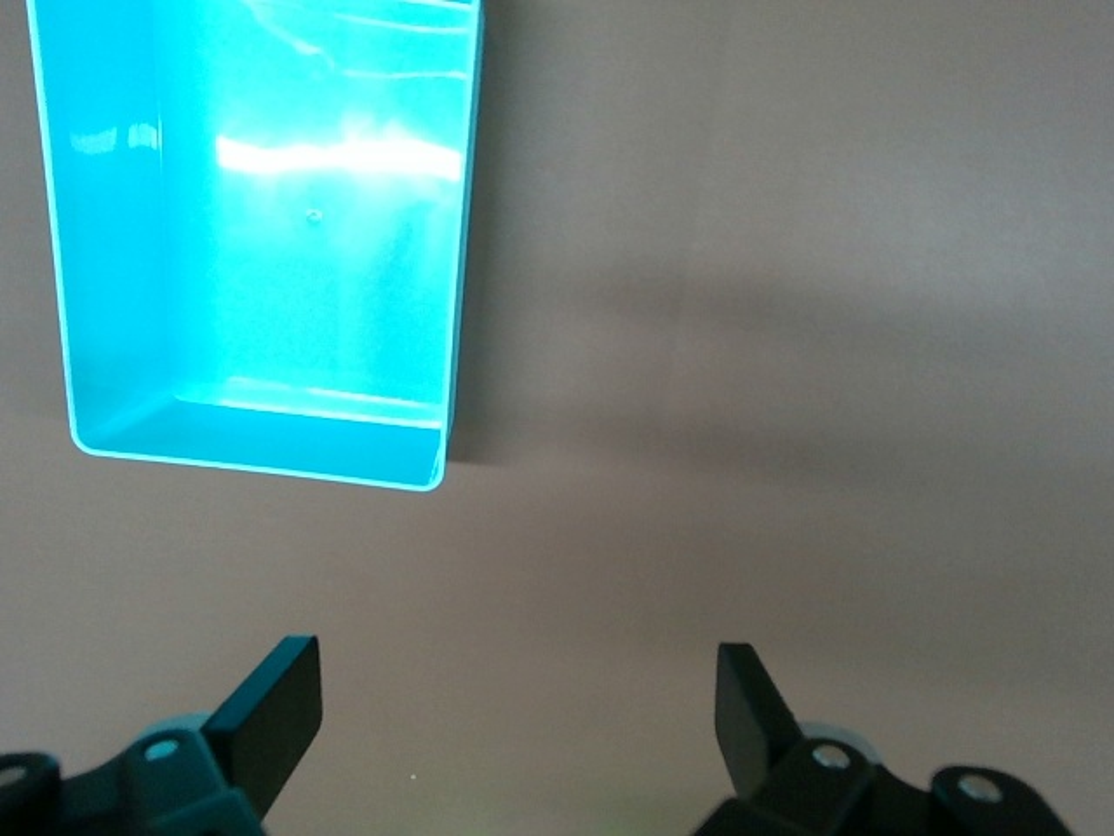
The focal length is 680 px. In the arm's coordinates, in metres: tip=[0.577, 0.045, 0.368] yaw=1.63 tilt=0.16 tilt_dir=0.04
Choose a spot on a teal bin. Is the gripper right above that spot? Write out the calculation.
Teal bin: at (296, 262)
Spot straight below the gripper: (549, 388)
Offset right in the image ≈ -0.183 m
Offset up in the image ≈ 0.100 m
Image right, in the arm's axes = (cos(yaw), sin(yaw)) = (cos(1.63), sin(1.63)) = (-0.059, 0.998)
Image up, in the arm's axes = (-sin(yaw), cos(yaw)) = (-0.998, -0.059)
Move = offset right · image right + offset up · image up = -0.183 · (-0.059, 0.998) + 0.100 · (-0.998, -0.059) = (-0.089, -0.189) m
New position = tip + move = (0.577, 0.045) + (-0.089, -0.189) = (0.488, -0.144) m
Length of the move = √((-0.089)² + (-0.189)²) = 0.209 m
Lined up (within 0.02 m)? 0.209 ≥ 0.02, so no
